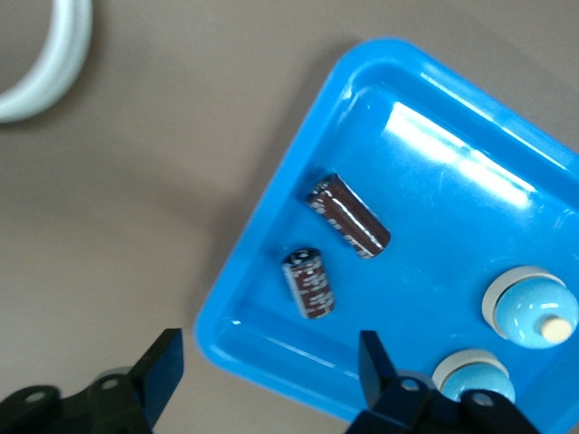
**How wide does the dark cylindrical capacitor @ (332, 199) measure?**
roughly 1.0in

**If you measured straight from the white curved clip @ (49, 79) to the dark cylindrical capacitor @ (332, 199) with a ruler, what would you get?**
roughly 7.5in

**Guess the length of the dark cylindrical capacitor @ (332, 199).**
roughly 2.5in

